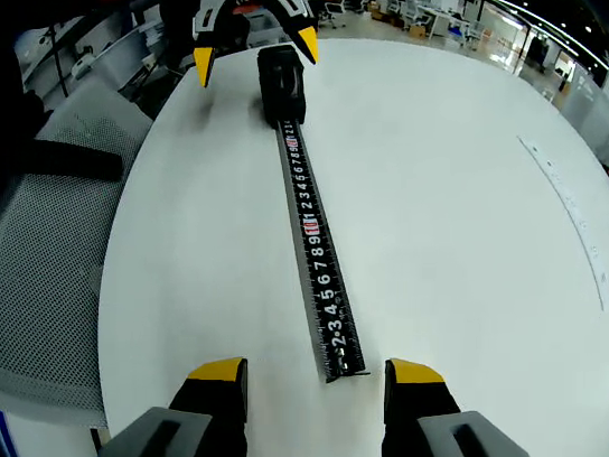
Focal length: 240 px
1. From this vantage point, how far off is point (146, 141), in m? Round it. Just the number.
0.29
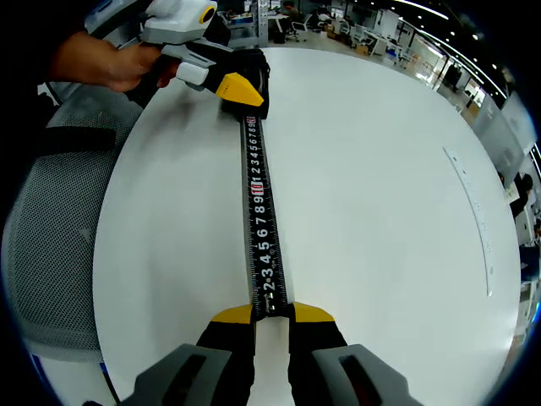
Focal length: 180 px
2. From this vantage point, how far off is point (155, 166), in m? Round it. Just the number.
0.18
